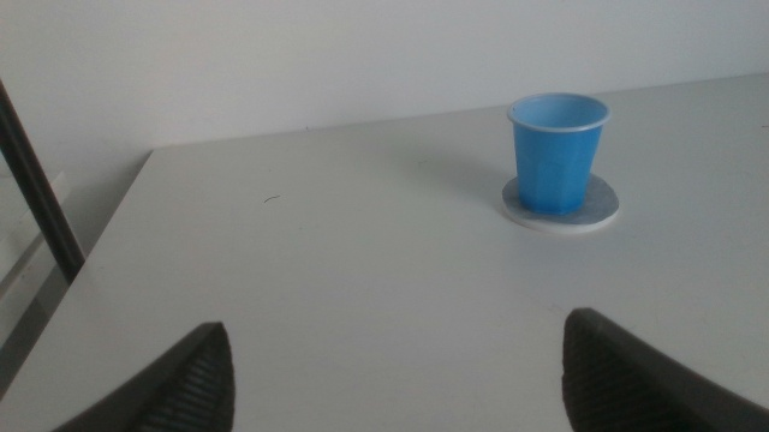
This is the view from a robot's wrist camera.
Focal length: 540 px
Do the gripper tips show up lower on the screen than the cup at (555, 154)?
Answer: yes
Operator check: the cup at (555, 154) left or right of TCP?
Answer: right
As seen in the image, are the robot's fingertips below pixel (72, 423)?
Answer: no
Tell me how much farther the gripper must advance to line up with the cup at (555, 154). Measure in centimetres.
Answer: 29.0 centimetres
